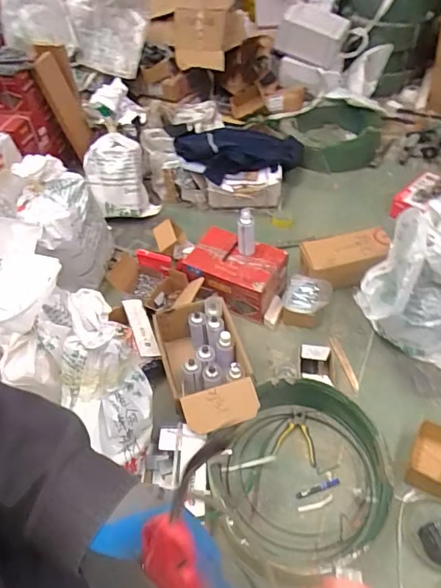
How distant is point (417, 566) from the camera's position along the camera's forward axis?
1286 millimetres

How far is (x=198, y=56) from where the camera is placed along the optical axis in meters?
2.631

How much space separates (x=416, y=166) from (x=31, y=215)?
1.860m

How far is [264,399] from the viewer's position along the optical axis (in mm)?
1542

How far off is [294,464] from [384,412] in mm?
366

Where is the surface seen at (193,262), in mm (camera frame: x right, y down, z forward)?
(-110, -128, 1891)

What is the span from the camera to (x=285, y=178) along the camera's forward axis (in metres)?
2.254

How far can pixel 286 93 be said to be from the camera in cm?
254.2

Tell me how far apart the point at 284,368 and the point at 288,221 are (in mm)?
781

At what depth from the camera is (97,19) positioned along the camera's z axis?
8.127ft

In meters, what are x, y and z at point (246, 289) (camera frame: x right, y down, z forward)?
(0.096, -0.017, 1.745)

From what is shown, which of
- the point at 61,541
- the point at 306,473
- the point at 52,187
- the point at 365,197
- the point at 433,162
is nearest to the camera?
the point at 61,541

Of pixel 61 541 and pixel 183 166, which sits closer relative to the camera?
pixel 61 541

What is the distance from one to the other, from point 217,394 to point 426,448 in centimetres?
69.1

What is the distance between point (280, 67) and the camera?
2.612 metres

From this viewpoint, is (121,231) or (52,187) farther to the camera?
(121,231)

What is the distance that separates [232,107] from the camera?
8.414ft

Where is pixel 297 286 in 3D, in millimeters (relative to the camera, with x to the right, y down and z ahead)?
(305, -29, 1839)

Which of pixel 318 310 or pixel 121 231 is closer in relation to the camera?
pixel 318 310

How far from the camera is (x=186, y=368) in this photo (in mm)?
1529

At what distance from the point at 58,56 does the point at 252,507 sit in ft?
8.090

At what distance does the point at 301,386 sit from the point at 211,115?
1563 mm

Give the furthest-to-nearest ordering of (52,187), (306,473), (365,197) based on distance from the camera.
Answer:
(365,197), (52,187), (306,473)
